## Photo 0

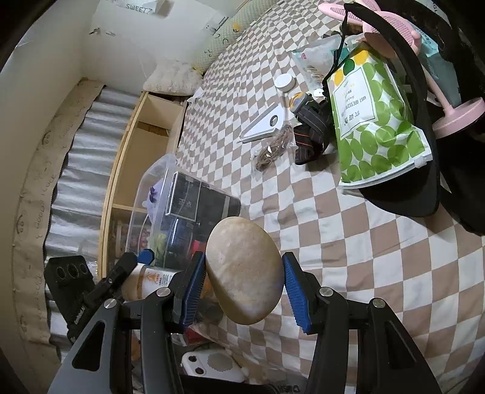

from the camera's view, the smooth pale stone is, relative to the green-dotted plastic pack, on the left.
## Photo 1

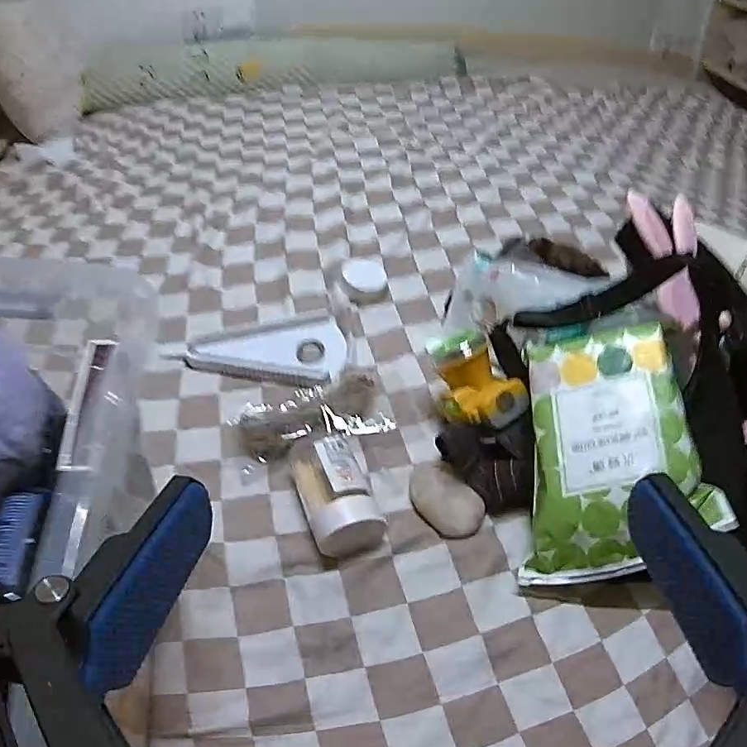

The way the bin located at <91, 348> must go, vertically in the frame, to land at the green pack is down.
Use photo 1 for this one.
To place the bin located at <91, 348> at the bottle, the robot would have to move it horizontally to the right in the image.
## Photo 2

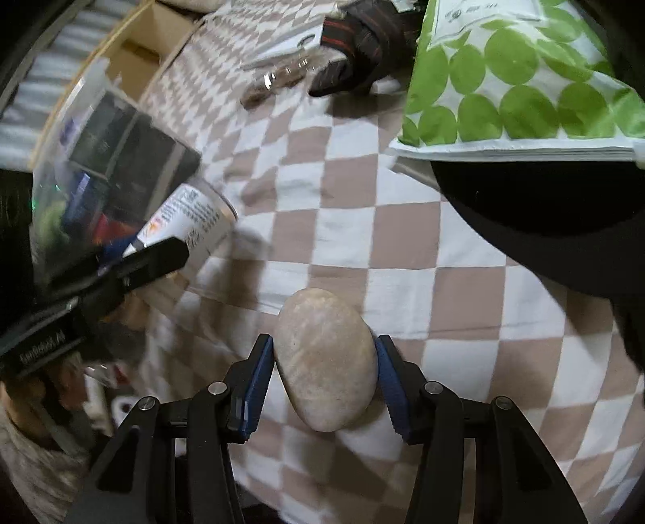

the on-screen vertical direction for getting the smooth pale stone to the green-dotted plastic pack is up
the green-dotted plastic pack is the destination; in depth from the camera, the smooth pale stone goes closer
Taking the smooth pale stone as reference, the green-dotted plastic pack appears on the right side in the photo.
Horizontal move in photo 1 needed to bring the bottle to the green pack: right.
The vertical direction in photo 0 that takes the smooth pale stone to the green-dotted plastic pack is up.
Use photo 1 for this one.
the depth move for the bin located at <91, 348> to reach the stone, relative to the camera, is farther
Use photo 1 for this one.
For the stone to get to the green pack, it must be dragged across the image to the right.
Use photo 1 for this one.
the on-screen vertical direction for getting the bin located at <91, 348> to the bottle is down
